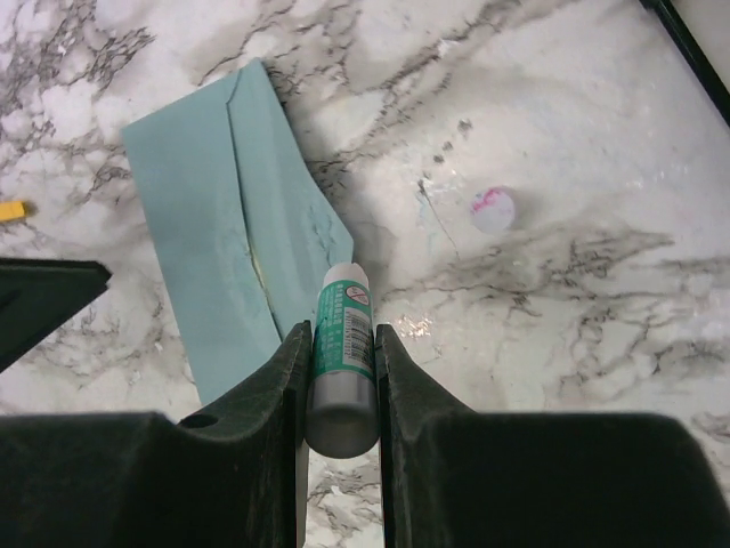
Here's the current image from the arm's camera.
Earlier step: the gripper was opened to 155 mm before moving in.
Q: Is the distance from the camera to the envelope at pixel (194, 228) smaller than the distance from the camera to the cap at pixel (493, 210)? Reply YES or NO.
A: NO
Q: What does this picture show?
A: A black two-fingered gripper is over a green-labelled tube with pale ends, with a folded blue-green paper item and a small white disc with a pink mark nearby.
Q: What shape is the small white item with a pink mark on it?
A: Round, like a disc
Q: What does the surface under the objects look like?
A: It is a white marble-patterned surface with grey and brown veins.
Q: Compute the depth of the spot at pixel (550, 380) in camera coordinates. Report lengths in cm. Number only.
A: 21.8
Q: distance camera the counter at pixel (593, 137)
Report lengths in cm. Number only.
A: 19.0
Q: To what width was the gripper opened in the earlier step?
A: It was opened to 155 mm.
